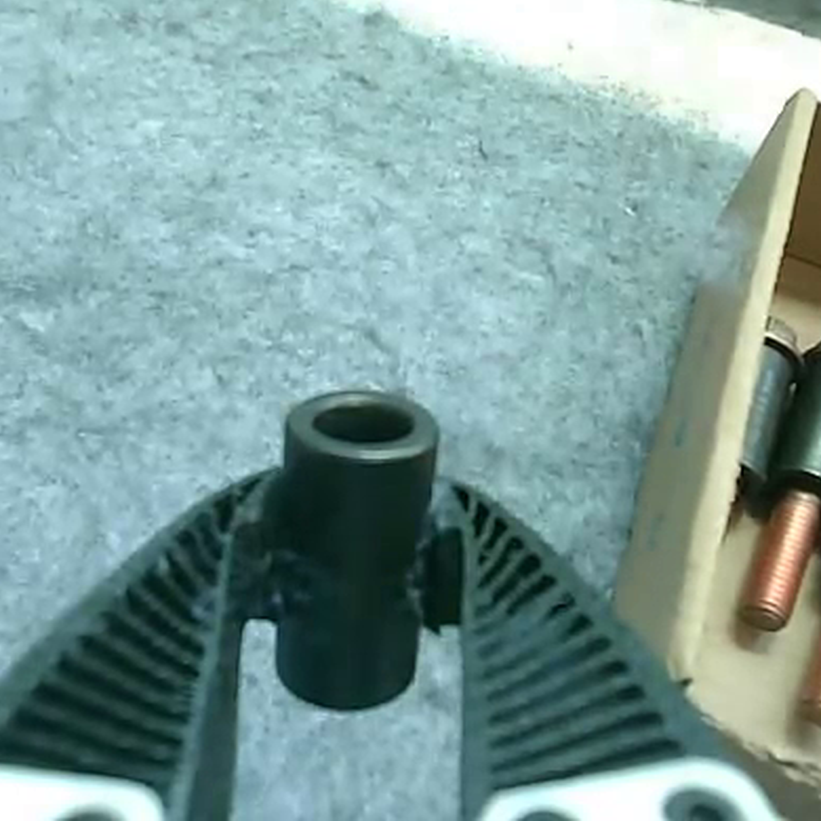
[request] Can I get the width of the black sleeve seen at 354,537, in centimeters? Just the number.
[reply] 1.8
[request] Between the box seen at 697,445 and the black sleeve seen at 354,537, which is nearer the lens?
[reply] black sleeve
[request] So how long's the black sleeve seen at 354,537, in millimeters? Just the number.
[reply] 39
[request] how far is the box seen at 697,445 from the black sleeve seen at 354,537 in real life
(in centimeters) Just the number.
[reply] 8.8
